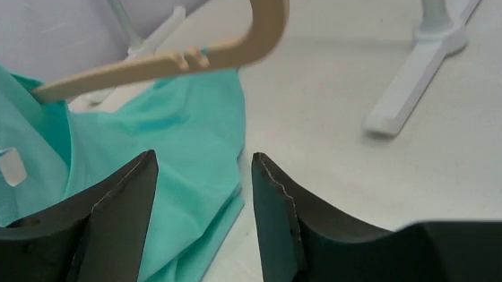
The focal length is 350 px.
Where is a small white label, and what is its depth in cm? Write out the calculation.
Position in the image: (12, 166)
Opposite edges: (3, 150), (20, 183)
Span in the image = √((20 - 3)² + (183 - 150)²) = 37 px
Real span ≈ 2.3 cm
Depth = focal length · real span / span in the image = 350 · 2.3 / 37 = 21.8 cm
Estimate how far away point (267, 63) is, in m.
0.540
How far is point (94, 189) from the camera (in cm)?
10.3
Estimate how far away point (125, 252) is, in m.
0.104
